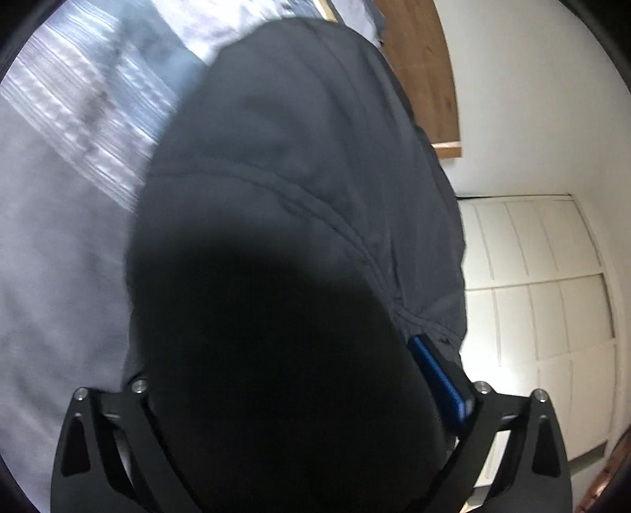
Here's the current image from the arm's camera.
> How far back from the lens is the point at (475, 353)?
Looking through the camera, the point at (475, 353) is about 1.171 m away.
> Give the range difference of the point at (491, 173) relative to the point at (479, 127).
Taking the point at (479, 127) as the reference, the point at (491, 173) is farther away by 0.271 m.
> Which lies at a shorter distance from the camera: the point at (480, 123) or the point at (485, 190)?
Of the two, the point at (480, 123) and the point at (485, 190), the one nearest the camera is the point at (480, 123).
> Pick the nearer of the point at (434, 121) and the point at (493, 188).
The point at (434, 121) and the point at (493, 188) differ in depth, and the closer of them is the point at (434, 121).
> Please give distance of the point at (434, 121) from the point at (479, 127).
The distance separating the point at (434, 121) and the point at (479, 127) is roughly 0.330 m.
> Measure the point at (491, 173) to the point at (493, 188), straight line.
The point at (493, 188) lies at a distance from the point at (491, 173) of about 0.168 m.
